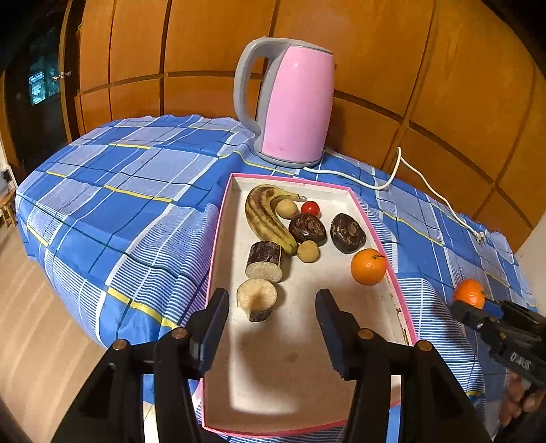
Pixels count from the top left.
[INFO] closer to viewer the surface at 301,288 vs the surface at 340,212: the surface at 301,288
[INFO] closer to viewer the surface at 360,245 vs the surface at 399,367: the surface at 399,367
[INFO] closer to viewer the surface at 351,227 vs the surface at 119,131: the surface at 351,227
